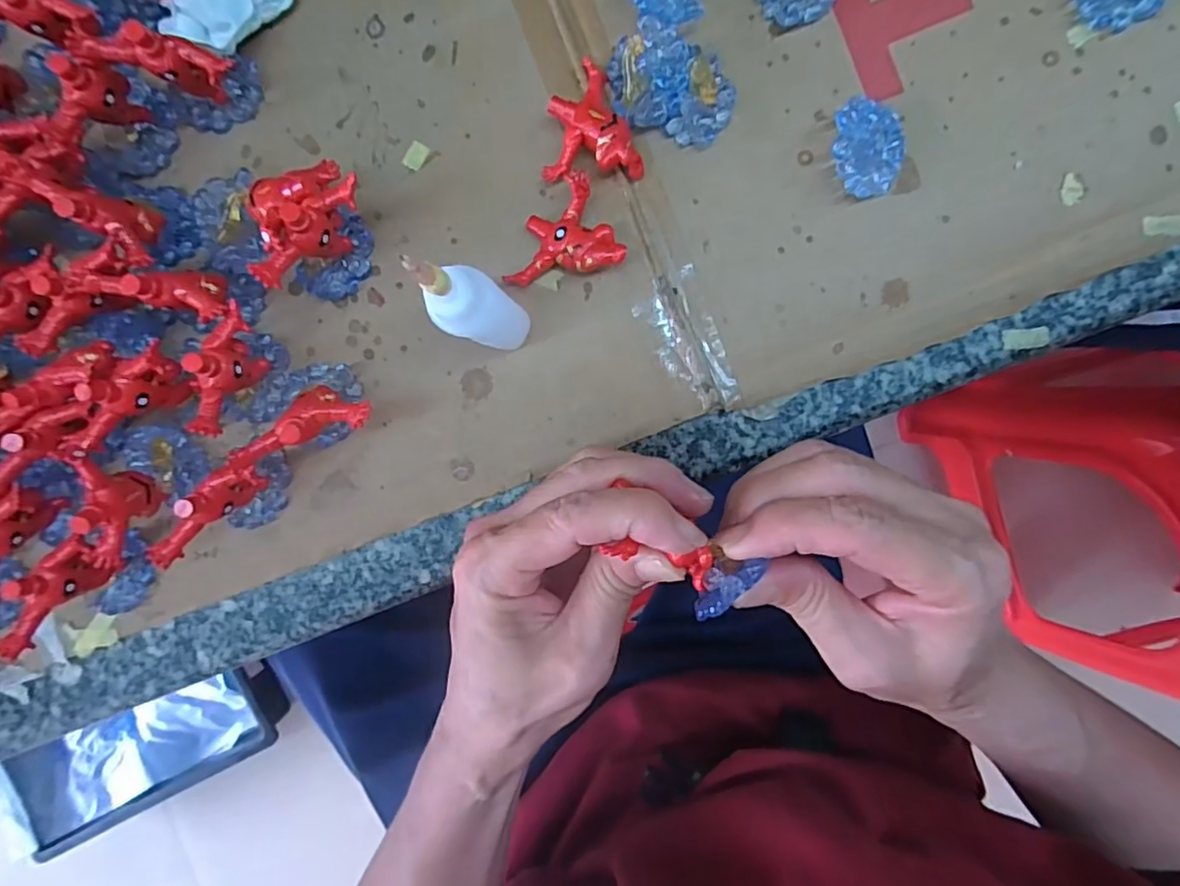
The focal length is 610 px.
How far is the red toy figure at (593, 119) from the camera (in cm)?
24.1
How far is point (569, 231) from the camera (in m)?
0.235
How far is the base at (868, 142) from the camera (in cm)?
23.8
